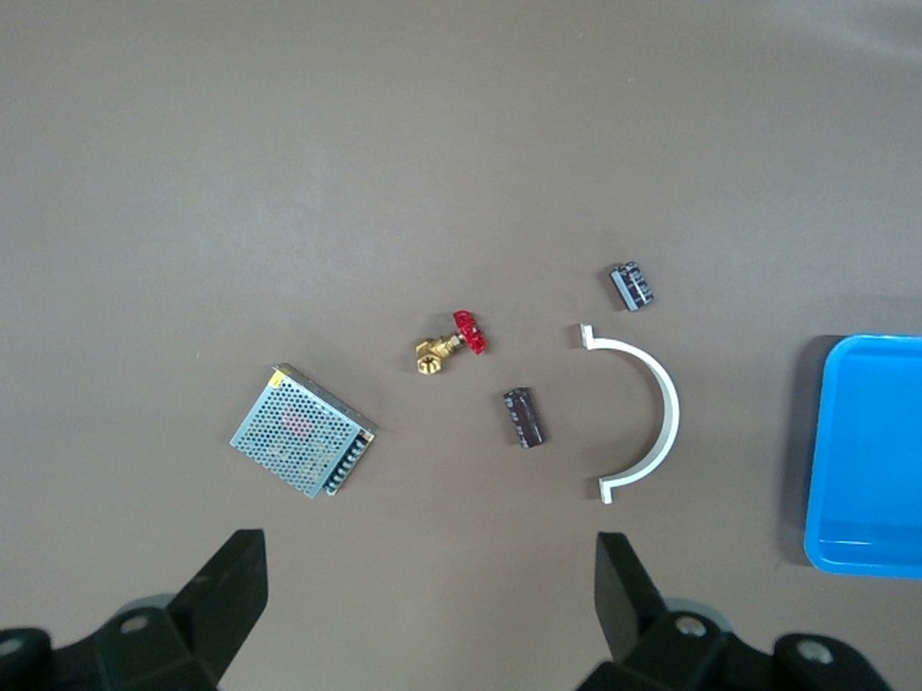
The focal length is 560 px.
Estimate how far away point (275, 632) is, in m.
0.666
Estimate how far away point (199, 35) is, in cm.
59.4
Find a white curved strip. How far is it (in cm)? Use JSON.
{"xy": [649, 464], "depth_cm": 60.5}
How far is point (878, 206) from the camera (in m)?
0.595
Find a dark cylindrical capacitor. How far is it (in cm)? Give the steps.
Location: (520, 403)
Opposite edges: (515, 389), (534, 445)
Span in pixels = √((534 − 515)² + (445 − 389)²) = 59 px
Actual span ≈ 6.5 cm
Distance from the camera = focal length × actual span ÷ span in pixels = 560 × 6.5 ÷ 59 = 61.7 cm
